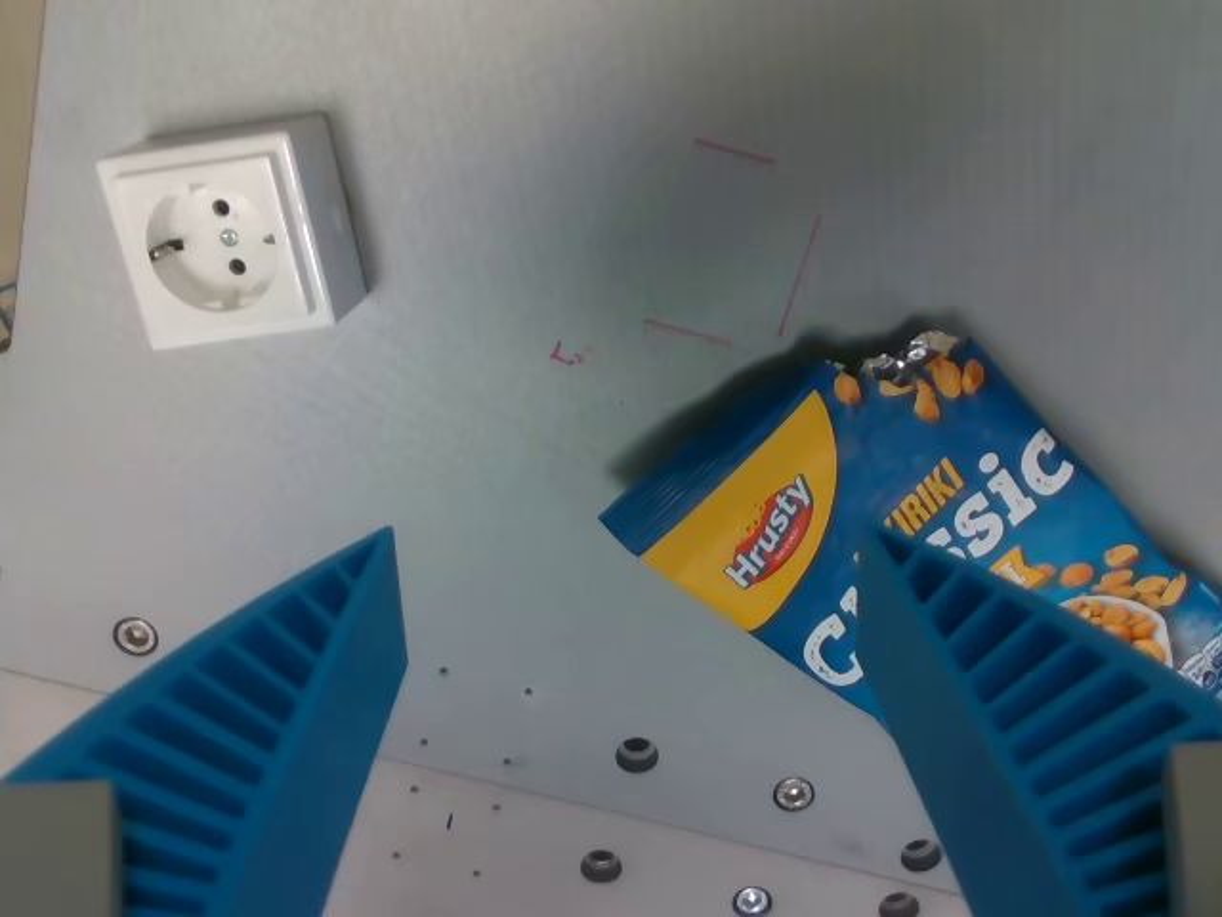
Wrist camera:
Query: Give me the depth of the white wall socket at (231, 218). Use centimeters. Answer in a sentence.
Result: Along the camera's viewing axis, the white wall socket at (231, 218) is 30.6 cm out.
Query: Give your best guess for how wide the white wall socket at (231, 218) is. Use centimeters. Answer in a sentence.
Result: The white wall socket at (231, 218) measures 5.9 cm across.
